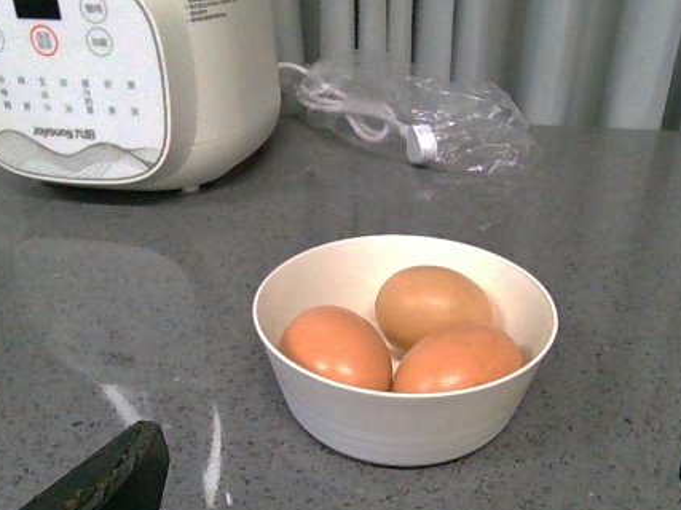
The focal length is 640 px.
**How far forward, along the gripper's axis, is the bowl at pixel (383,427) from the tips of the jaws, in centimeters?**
8.9 cm

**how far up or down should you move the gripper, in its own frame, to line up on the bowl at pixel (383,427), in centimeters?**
Down: 7.6 cm

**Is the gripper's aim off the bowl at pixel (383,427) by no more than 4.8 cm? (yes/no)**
No

